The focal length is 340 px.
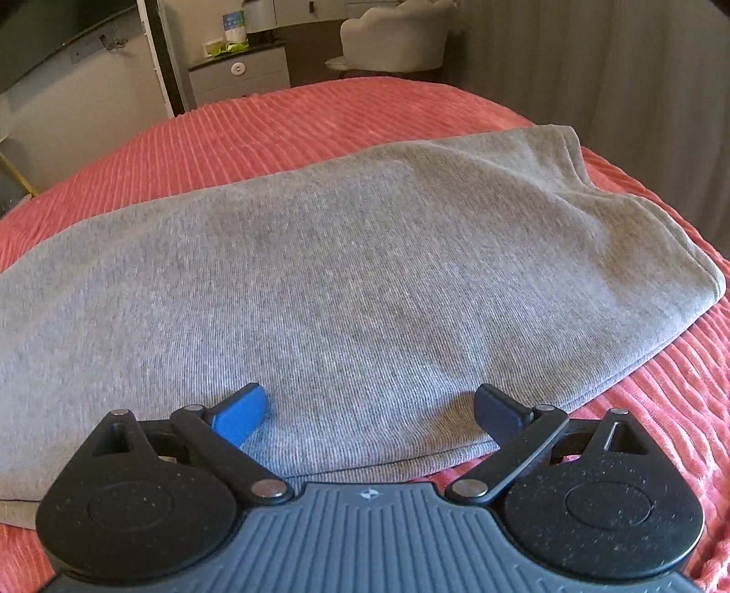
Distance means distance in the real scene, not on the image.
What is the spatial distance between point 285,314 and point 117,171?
0.434 meters

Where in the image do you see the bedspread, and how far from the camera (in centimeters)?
(274,123), 38.8 centimeters

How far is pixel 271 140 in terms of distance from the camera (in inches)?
14.01

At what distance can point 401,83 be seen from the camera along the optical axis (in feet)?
1.604

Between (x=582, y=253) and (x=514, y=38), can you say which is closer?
(x=582, y=253)

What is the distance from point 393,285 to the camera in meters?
0.175

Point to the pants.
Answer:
(341, 274)

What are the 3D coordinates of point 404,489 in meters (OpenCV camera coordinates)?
(0.006, 0.034, 0.057)

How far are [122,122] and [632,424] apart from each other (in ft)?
6.763

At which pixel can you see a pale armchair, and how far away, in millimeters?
(395, 39), 985 millimeters

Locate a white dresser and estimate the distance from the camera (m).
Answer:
[239, 76], 1.074 m

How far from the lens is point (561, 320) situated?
0.157m

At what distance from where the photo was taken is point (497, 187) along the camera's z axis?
0.234 metres

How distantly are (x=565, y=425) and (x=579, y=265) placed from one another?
0.144 meters

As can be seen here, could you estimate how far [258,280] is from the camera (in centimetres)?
18.0

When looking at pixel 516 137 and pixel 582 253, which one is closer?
pixel 582 253

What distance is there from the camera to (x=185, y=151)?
0.365 metres

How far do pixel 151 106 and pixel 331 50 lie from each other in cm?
97.0

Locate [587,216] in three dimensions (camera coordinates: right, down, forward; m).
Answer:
(0.165, -0.069, 0.216)

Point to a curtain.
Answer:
(639, 68)

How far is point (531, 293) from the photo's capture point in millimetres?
169

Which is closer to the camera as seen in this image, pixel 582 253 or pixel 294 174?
pixel 582 253
